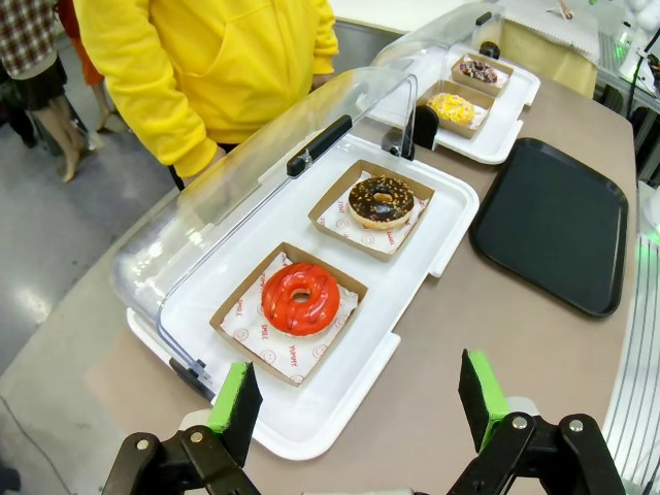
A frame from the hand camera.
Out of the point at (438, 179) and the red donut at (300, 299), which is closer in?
Going with the red donut at (300, 299).

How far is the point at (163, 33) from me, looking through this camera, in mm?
It's about 475mm away.

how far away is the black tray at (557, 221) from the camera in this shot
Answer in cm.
Depth: 53.7cm.

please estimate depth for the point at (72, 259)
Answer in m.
It's about 1.658m away.

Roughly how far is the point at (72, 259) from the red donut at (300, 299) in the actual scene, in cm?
It's about 180.5cm.

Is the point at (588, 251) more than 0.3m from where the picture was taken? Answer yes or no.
Yes

